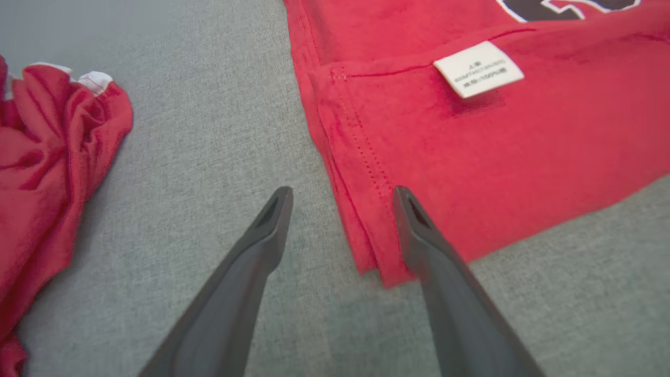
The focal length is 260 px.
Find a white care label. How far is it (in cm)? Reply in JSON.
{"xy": [478, 69], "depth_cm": 11.5}
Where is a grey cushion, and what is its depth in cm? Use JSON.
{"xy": [194, 54], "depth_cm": 18.3}
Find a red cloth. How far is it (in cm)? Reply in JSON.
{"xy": [64, 123], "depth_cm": 14.2}
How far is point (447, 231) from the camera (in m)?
0.106
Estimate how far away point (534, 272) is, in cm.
9.9
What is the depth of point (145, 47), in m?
0.202
